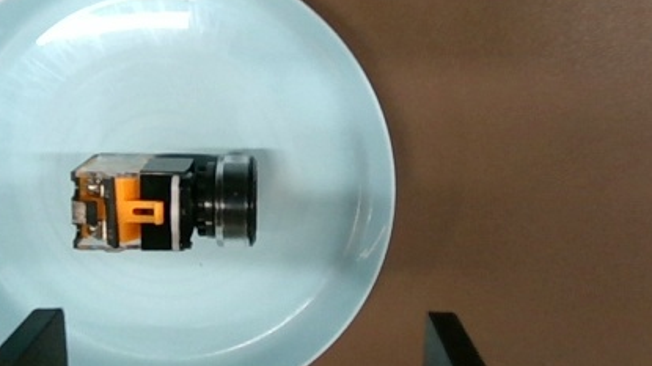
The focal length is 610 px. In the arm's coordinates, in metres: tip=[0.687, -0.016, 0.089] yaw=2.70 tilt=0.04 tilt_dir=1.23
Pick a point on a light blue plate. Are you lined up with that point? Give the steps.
Light blue plate: at (129, 49)
Where the gripper would land: (257, 237)
Error right in the image ≈ -0.049 m
Error up in the image ≈ 0.078 m
Image right, in the arm's axes = (cos(yaw), sin(yaw)) = (cos(2.70), sin(2.70)) = (-0.904, 0.427)
Image up, in the arm's axes = (-sin(yaw), cos(yaw)) = (-0.427, -0.904)
Move = error right · image right + error up · image up = -0.049 · (-0.904, 0.427) + 0.078 · (-0.427, -0.904) = (0.011, -0.091) m
Target = tip + move = (0.687, -0.016) + (0.011, -0.091) = (0.698, -0.107) m
Distance to move = √(0.011² + (-0.091)²) = 0.092 m
Lined up (within 0.02 m)? 0.092 ≥ 0.02, so no
